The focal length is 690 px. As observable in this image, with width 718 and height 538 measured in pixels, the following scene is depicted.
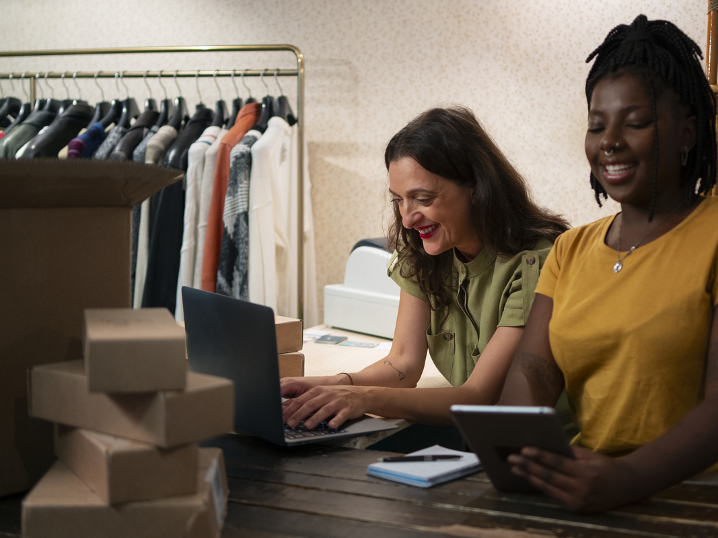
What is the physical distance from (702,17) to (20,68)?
3.09 metres

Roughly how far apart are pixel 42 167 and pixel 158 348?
0.26m

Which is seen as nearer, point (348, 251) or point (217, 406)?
point (217, 406)

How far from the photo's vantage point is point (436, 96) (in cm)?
287

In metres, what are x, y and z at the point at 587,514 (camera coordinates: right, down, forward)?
(0.25, 0.27, 0.76)

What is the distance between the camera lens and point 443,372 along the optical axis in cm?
155

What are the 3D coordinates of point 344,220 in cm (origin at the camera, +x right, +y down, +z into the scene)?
(-6, -22, 307)

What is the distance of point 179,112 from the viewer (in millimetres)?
2744

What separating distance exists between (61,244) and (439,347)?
0.91 m

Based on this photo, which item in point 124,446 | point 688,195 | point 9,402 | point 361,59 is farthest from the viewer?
point 361,59

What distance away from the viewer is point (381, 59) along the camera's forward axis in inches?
115

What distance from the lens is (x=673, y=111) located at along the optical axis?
96cm

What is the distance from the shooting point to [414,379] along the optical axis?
4.98 feet

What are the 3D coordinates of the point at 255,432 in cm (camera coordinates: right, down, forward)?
(-16, 25, 104)

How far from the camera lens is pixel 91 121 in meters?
2.83

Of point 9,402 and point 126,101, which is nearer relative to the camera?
point 9,402

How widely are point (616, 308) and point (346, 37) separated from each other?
2.29 meters

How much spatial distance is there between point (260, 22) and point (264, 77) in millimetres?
256

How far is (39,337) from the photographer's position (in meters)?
0.84

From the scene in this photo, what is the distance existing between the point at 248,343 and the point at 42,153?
203cm

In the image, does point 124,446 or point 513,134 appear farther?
point 513,134

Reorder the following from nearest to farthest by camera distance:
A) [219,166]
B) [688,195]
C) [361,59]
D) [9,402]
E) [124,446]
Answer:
[124,446] < [9,402] < [688,195] < [219,166] < [361,59]

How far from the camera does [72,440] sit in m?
0.72
